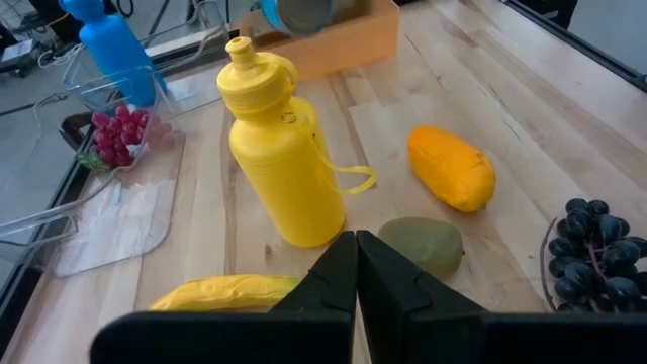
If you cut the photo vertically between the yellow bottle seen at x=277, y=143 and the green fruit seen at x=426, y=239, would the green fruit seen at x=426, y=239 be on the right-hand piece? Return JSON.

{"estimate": "yes"}

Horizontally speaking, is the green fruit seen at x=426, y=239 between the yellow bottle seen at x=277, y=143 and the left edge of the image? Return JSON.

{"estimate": "no"}

